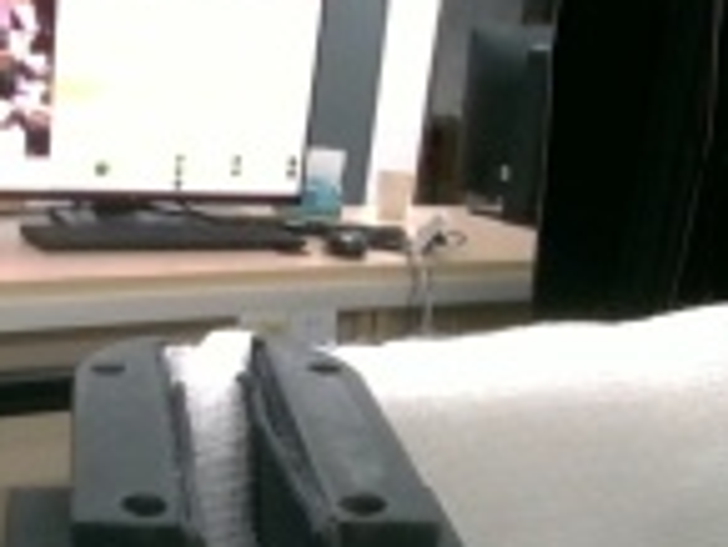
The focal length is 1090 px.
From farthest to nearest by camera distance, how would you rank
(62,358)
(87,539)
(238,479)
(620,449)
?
(62,358) > (620,449) > (238,479) > (87,539)

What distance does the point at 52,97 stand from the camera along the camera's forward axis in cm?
166.0

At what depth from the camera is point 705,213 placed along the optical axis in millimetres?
1524

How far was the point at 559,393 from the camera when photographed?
131mm

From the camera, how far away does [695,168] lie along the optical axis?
4.904 ft

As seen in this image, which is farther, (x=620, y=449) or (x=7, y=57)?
(x=7, y=57)

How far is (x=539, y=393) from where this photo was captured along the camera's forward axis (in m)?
0.13

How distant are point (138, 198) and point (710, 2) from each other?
2.777 feet

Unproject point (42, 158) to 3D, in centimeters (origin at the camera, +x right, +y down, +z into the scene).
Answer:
(-50.1, -18.5, 167.0)

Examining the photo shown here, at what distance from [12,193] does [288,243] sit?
0.44 m

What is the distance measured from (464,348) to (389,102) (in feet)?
18.20

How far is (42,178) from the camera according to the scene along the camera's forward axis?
5.508 feet

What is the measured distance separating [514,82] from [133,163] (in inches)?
39.86

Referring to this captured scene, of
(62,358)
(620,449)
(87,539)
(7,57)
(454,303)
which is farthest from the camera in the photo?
(454,303)

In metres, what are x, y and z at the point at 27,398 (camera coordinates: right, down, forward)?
(-0.320, 0.119, 1.003)

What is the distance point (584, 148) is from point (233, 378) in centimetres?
142.4

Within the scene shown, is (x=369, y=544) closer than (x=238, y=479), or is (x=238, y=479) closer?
(x=369, y=544)

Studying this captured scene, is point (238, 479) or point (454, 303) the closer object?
point (238, 479)

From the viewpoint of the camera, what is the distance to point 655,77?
1.49 meters

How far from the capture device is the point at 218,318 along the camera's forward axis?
4.907 ft

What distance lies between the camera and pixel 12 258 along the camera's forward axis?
1.43 m

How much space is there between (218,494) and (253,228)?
171.1cm

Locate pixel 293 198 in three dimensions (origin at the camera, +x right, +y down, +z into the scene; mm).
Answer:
(-128, -128, 1923)
